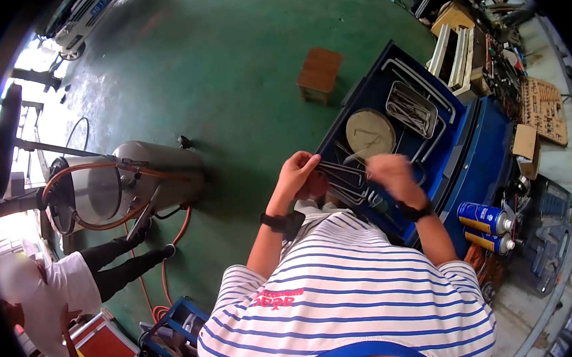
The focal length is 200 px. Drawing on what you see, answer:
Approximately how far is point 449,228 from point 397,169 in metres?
0.33

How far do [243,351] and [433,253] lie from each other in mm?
387

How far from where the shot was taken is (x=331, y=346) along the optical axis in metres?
0.13

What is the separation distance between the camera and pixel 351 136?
0.60 meters

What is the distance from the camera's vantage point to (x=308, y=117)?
1300 mm

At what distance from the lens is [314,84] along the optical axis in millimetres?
1036

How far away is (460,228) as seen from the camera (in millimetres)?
408

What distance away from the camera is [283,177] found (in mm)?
439

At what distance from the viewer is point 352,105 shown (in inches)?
21.58

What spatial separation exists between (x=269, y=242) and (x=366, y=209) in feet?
1.14

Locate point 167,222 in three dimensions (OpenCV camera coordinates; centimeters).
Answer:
(-96.0, 32.8, 140.6)

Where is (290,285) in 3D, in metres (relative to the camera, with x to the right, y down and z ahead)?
(0.005, 0.121, 0.208)

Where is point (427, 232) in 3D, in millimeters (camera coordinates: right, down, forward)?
(277, 100, 317)

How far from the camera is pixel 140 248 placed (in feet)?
4.53

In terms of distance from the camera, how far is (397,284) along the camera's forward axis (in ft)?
0.60

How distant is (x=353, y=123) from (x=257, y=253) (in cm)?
47.3
